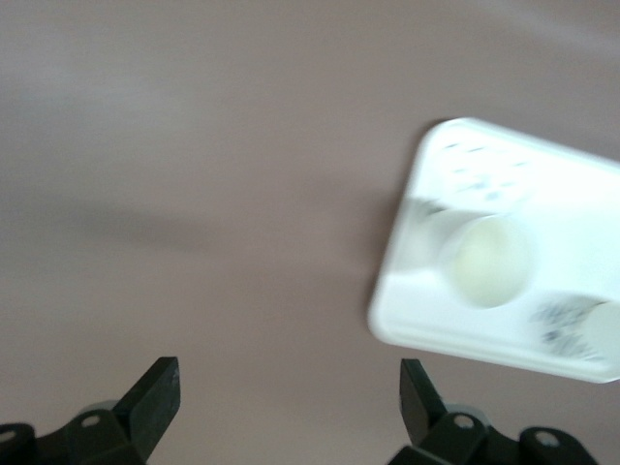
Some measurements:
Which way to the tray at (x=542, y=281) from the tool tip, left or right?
Right
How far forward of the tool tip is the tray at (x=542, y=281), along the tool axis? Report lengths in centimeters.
Roughly 22.0 centimeters
